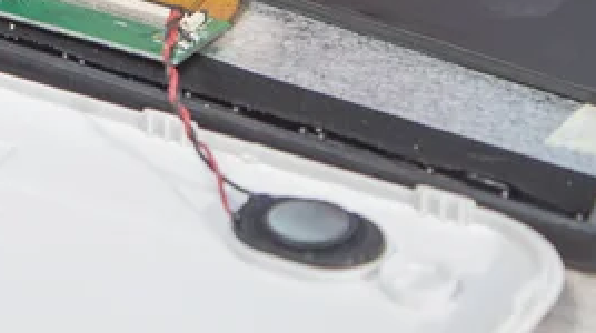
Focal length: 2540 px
Q1. What distance is the red wire seen at (183, 109) from the camera at? Round it.
A1. 38 centimeters

Q2. Work out how far pixel (403, 207) is from the camera's viewpoint. Round it.
A2. 37 centimeters

Q3. Find the depth of pixel (561, 61). Round it.
A3. 39 centimeters

Q4. What depth does the camera see pixel (325, 43) at? Round it.
A4. 40 centimeters

Q5. Along the viewing direction, how far away is pixel (132, 41)? Round it.
A5. 39 centimeters

